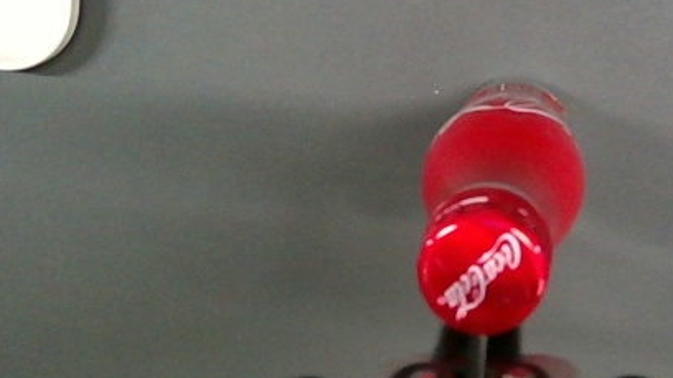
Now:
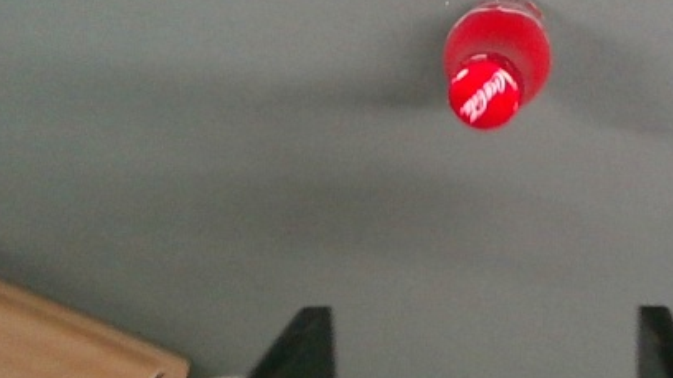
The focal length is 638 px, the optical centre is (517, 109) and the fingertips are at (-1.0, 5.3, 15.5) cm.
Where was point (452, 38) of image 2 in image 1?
[436, 155]
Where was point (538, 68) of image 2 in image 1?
[568, 197]
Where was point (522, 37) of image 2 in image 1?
[541, 153]
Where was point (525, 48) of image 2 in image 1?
[547, 172]
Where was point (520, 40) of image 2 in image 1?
[539, 159]
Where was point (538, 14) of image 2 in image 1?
[560, 109]
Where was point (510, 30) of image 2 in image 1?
[523, 144]
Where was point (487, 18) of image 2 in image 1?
[488, 125]
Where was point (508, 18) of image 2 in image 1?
[520, 124]
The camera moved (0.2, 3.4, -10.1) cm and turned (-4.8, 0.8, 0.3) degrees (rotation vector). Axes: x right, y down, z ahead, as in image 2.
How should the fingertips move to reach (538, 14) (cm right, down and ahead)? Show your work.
Same point in image 1: (560, 109)
Lens distortion: small
Without the rotation = (560, 109) rotated by (4.8, -0.8, -0.3) degrees = (551, 55)
Parallax in y = 55 - 14 = 41 px
Pixels from centre = 55 - 109 = -54 px
Depth = (focal length * move down - pixels from centre * move ahead) / parallax = (638 * 3.4 - (-54) * (-10.1)) / 41 = (2169.2 - 545.4) / 41 = 1623.8 / 41 = 39.6 cm
Right of the camera = (x - centre x) * depth / focal length = (538 - 517) * 39.6 / 638 = 1.3 cm
Down from the camera = (y - centre y) * depth / focal length = (14 - 109) * 39.6 / 638 = -5.9 cm
Offset = (right, down, depth) - fingertips = (1.3, -5.9, 39.6) - (-1.0, 5.3, 15.5) = (2.3, -11.2, 24.1) cm
Would closing now pinch that exact spot? no
